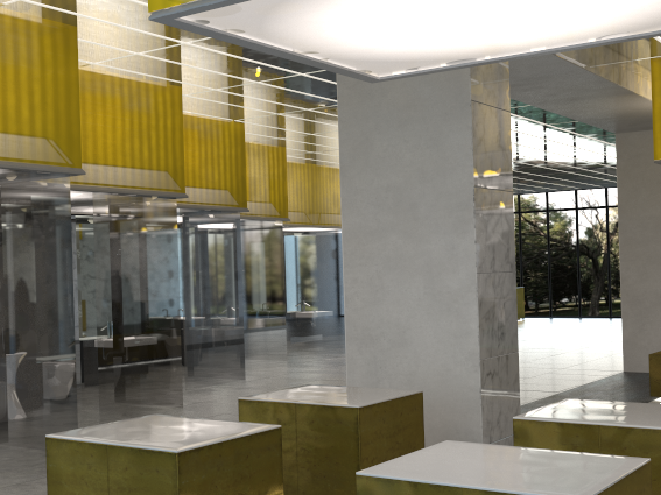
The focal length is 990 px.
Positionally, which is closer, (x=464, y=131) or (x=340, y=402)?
(x=340, y=402)

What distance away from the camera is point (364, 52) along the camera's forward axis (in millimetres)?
8460

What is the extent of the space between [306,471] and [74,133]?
5799mm

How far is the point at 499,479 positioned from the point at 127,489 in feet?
8.51

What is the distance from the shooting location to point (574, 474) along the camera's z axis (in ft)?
22.3

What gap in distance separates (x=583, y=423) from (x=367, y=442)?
6.26ft

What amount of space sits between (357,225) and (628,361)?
14050mm

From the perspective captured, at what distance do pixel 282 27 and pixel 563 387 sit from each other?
53.5ft

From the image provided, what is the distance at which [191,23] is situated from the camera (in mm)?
6881

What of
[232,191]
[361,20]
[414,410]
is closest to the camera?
[361,20]

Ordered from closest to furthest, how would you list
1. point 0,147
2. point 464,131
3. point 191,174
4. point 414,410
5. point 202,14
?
point 202,14 → point 414,410 → point 0,147 → point 464,131 → point 191,174

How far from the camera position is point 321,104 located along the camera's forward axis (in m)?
21.8

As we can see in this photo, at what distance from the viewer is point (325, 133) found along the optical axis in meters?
26.4

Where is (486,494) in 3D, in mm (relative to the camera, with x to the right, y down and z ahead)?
(843, 1426, 6302)

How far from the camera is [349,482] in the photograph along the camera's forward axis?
9.95 metres

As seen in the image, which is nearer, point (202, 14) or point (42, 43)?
point (202, 14)

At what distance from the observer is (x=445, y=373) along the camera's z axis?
12835mm

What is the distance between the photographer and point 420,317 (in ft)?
42.5

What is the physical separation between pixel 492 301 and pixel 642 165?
13.6 meters

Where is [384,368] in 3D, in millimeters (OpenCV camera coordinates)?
(609, 1499, 13151)

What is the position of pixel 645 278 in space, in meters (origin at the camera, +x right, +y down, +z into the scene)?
(6.57, 0.73, 25.58)

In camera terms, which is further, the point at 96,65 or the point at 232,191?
the point at 232,191

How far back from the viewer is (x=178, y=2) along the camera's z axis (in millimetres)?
6526
